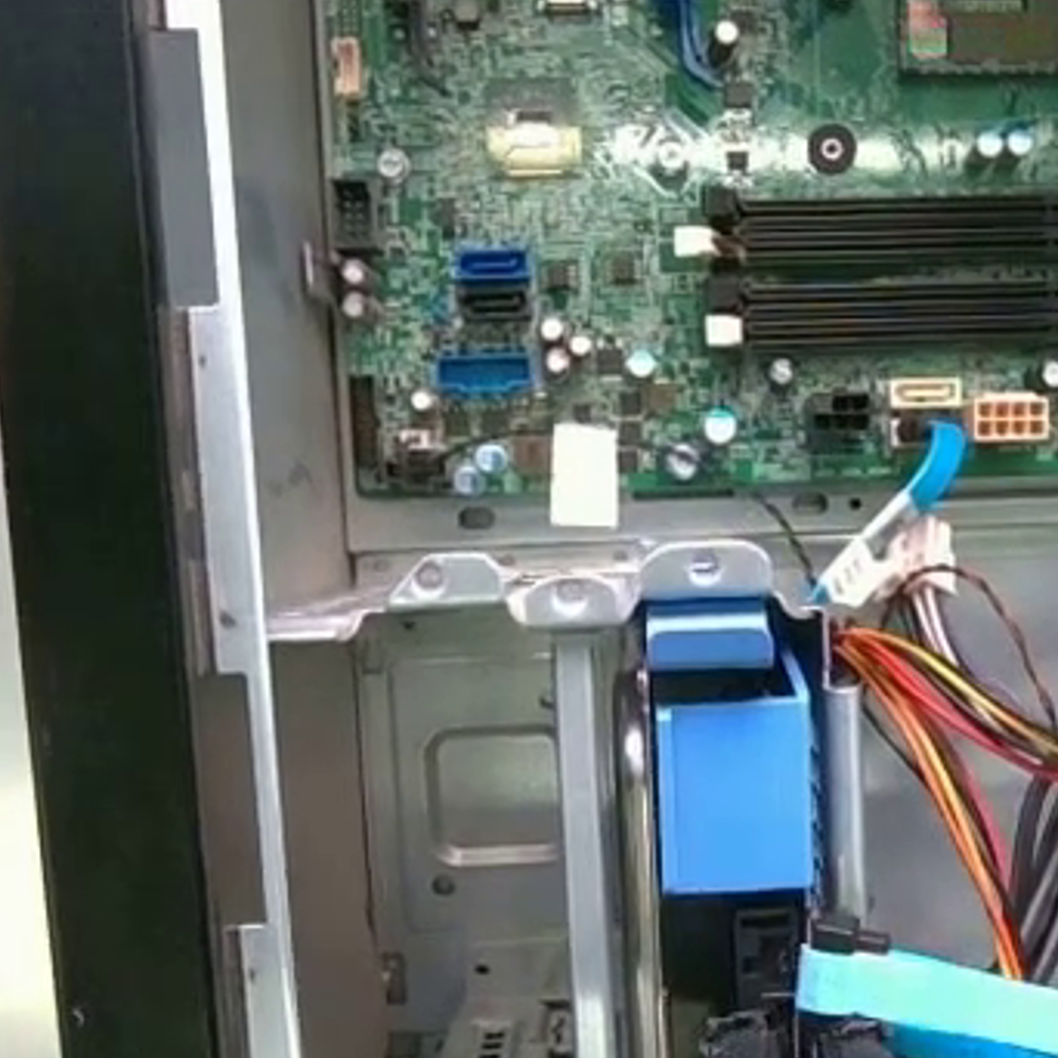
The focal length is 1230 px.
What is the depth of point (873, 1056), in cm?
15.5
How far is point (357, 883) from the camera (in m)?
0.31
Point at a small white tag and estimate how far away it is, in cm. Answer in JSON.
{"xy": [580, 450], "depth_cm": 25.7}
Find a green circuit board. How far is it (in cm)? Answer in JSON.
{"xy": [518, 109], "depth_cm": 29.9}
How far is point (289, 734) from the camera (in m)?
0.25
